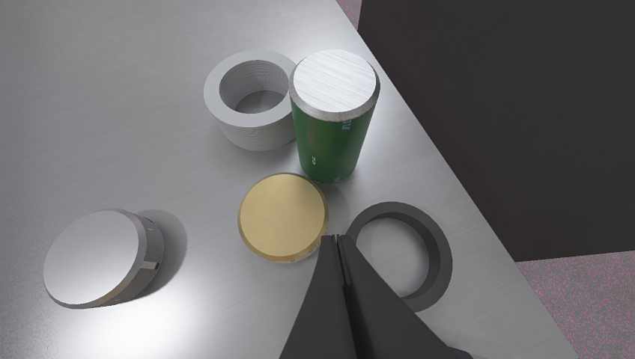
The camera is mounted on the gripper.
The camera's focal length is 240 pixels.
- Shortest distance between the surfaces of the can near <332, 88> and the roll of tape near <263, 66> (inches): 0.7
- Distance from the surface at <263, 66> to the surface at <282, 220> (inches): 7.3
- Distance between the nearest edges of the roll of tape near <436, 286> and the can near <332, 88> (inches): 1.7
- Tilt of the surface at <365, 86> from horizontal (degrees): 0
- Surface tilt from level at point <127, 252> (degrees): 0
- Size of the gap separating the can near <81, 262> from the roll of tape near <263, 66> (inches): 4.7
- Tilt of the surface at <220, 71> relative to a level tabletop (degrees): 1
